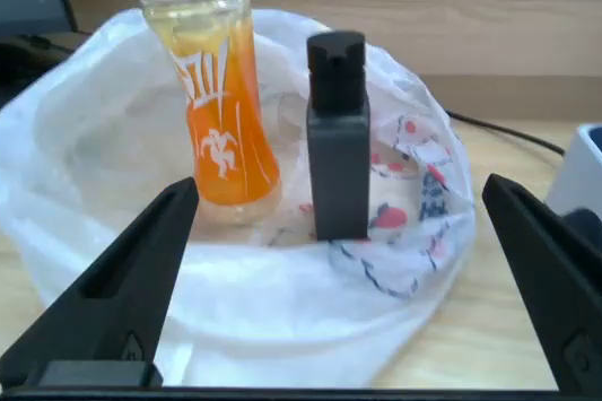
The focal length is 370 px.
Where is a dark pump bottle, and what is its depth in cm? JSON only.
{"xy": [338, 158], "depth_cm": 21.0}
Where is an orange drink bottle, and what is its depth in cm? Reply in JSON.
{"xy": [221, 147], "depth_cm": 25.1}
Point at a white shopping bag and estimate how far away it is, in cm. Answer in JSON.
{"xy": [58, 180], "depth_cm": 19.2}
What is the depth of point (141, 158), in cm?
26.8
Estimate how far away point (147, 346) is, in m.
0.085
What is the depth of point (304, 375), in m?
0.180
